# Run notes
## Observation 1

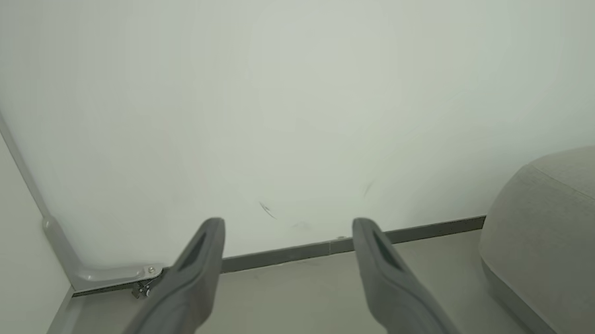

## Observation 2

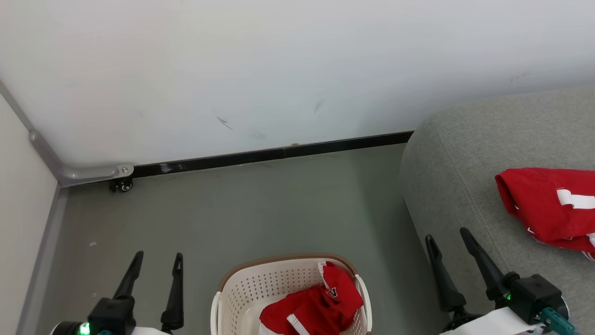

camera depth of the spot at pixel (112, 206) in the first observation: 75 centimeters.
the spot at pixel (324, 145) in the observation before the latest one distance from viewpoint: 78 centimeters.
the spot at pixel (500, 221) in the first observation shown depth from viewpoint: 63 centimeters.
